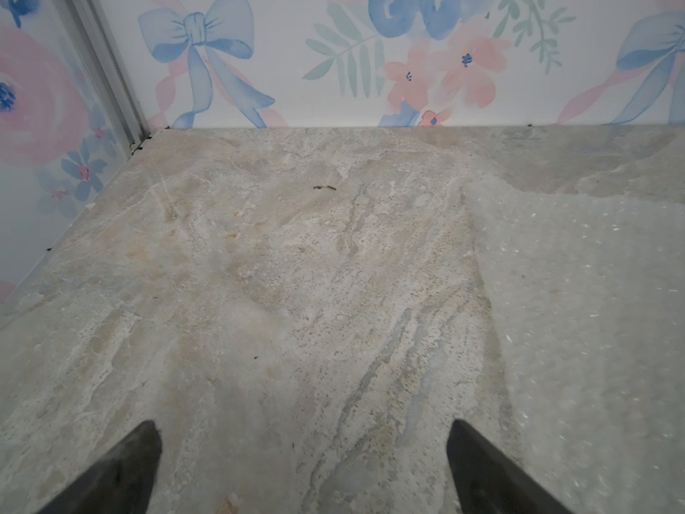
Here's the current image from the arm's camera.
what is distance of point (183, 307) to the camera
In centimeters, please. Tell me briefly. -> 20.3 centimeters from the camera.
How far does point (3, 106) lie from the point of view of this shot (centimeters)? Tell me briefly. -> It's roughly 24.9 centimeters from the lens.
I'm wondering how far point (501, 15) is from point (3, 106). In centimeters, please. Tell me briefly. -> I get 52.3 centimeters.
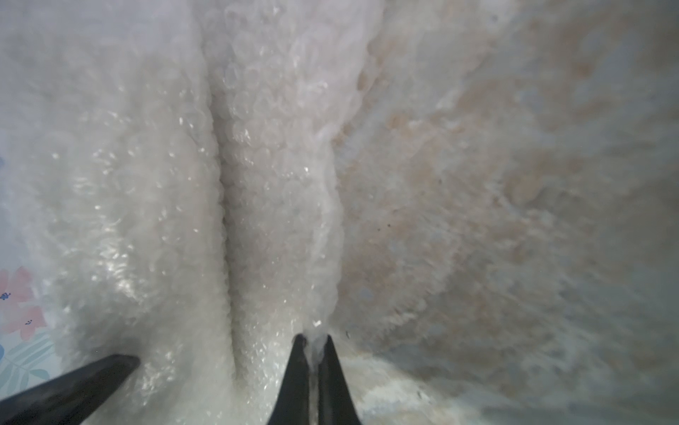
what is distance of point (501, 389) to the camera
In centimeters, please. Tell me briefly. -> 7.5 centimeters from the camera.
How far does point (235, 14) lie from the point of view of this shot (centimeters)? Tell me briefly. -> It's roughly 7.2 centimeters from the lens.
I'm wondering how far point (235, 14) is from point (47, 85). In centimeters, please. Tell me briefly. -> I get 5.5 centimeters.
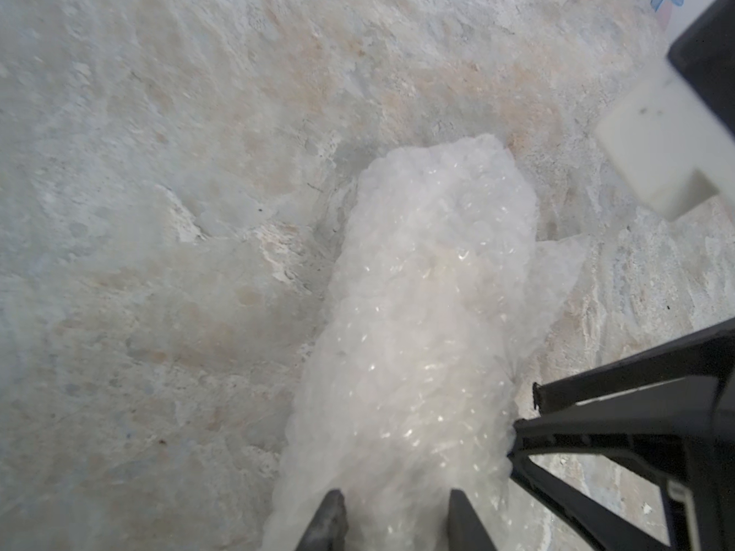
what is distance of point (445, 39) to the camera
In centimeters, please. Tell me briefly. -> 25.9 centimeters from the camera.
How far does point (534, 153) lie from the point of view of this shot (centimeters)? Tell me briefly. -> It's roughly 26.4 centimeters from the lens.
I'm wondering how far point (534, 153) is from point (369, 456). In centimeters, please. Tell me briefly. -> I get 24.2 centimeters.
